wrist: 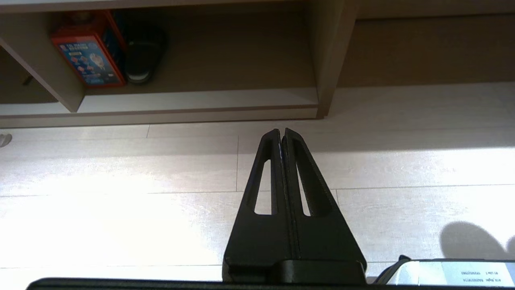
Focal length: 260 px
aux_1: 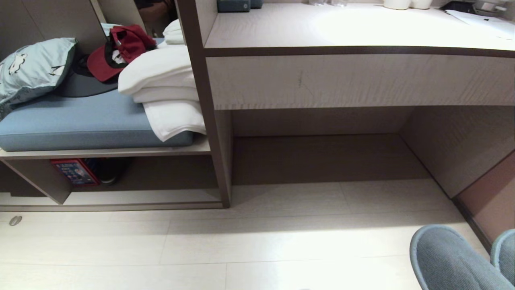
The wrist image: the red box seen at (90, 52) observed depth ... 30.7 in.
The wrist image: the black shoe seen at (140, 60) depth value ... 34.1 in.
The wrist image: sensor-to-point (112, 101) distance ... 33.8 in.
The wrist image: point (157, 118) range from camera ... 34.2 in.
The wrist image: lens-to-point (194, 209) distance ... 29.3 in.
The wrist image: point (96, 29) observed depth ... 29.6 in.
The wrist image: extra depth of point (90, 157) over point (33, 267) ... 6.3 in.
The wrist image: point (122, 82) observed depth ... 34.6 in.
